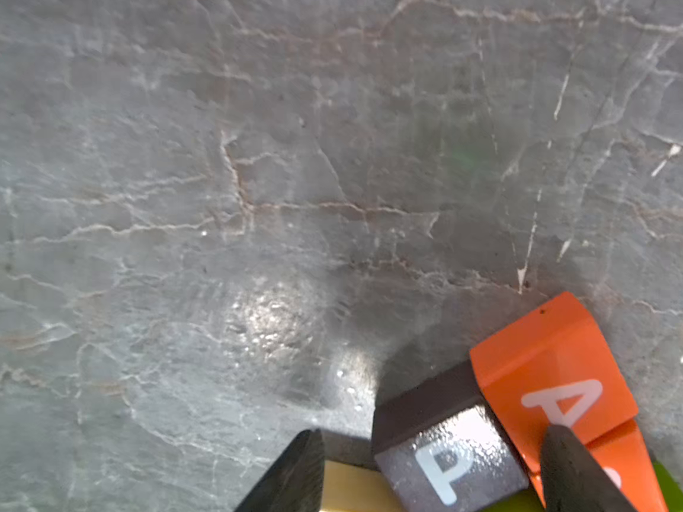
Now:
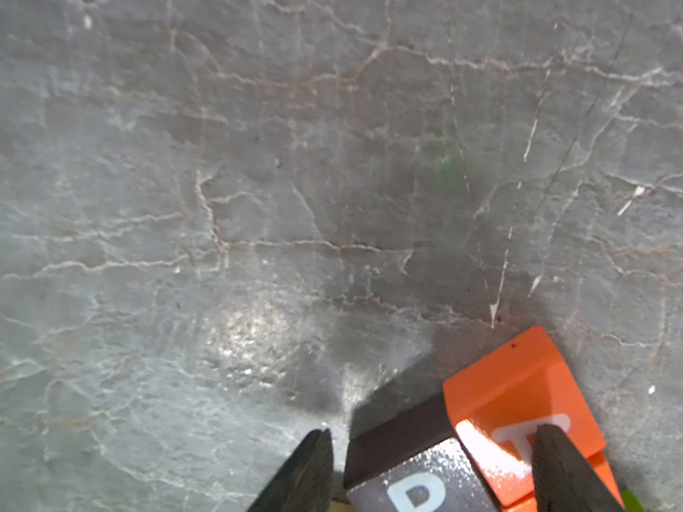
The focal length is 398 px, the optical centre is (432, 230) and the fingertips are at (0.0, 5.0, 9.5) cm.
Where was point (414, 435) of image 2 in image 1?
[441, 401]
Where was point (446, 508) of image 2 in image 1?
[474, 473]
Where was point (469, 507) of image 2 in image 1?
[497, 473]
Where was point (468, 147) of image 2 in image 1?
[497, 104]
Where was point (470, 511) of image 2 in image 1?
[498, 476]
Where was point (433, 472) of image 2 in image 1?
[461, 437]
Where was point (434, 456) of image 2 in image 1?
[462, 421]
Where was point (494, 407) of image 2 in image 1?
[523, 373]
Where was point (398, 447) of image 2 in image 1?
[425, 412]
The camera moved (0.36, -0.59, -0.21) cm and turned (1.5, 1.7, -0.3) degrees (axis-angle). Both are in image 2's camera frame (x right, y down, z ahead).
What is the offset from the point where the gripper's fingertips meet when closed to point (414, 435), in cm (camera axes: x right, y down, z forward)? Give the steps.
Same point in image 1: (441, 401)
Lens distortion: small, but non-square pixels can throw off triangulation
Depth by eye ≈ 9.9 cm
Right of the camera ≈ -0.5 cm
Down from the camera ≈ 4.8 cm
From the fingertips = (right, down, depth) − fingertips = (-0.5, 4.8, 9.9) − (0.0, 5.0, 9.5) = (-0.5, -0.2, 0.4) cm
Would the fingertips close on that exact spot? yes
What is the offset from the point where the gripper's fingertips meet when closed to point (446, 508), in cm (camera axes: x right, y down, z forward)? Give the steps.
Same point in image 1: (474, 473)
Lens distortion: small, but non-square pixels can throw off triangulation
Depth by eye ≈ 9.9 cm
Right of the camera ≈ 0.3 cm
Down from the camera ≈ 6.5 cm
From the fingertips = (right, down, depth) − fingertips = (0.3, 6.5, 9.9) − (0.0, 5.0, 9.5) = (0.3, 1.5, 0.4) cm
Would the fingertips close on that exact spot? maybe
